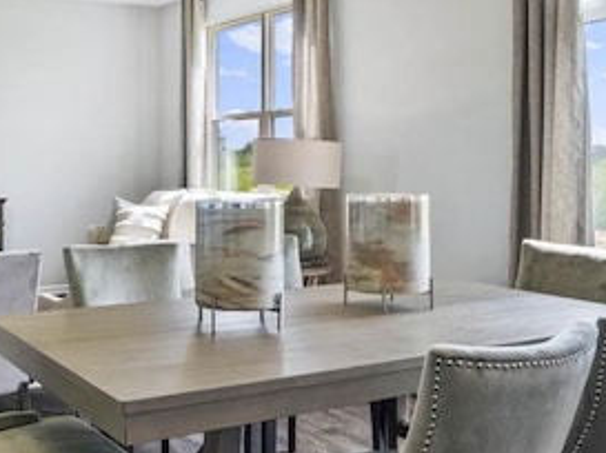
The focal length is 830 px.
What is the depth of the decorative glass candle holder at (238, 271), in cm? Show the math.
Opposite edges: (213, 196), (212, 331)
Real size ≈ 33.1 cm
Apparent size = √((213 − 212)² + (331 − 196)²) = 135 px
Distance from the camera = focal length × real size ÷ apparent size = 830 × 33.1 ÷ 135 = 203.5 cm
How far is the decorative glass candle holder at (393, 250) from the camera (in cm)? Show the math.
Opposite edges: (388, 193), (388, 304)
Real size ≈ 30.8 cm
Apparent size = 304 − 193 = 111 px
Distance from the camera = focal length × real size ÷ apparent size = 830 × 30.8 ÷ 111 = 230.3 cm
